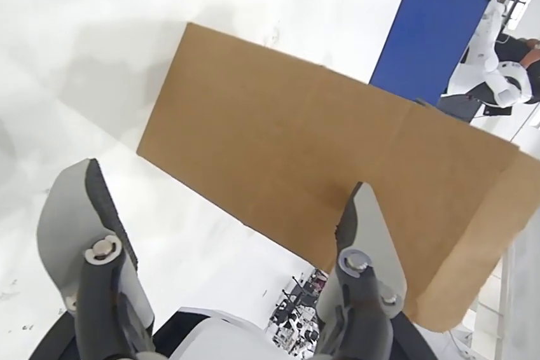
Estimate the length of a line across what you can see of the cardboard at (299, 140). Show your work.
Physical span ≈ 18.1 cm
Edge pixels: (170, 68), (501, 254)
Span in the image = √((501 - 170)² + (254 - 68)²) = 380 px
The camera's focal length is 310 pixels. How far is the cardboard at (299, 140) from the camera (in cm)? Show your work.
Distance from the camera = focal length · physical span / span in the image = 310 · 18.1 / 380 = 14.8 cm
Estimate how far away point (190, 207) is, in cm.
26.4
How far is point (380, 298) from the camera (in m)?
0.08
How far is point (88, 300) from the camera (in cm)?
7.2
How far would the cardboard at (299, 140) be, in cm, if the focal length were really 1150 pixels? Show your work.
Distance from the camera = focal length · physical span / span in the image = 1150 · 18.1 / 380 = 54.8 cm
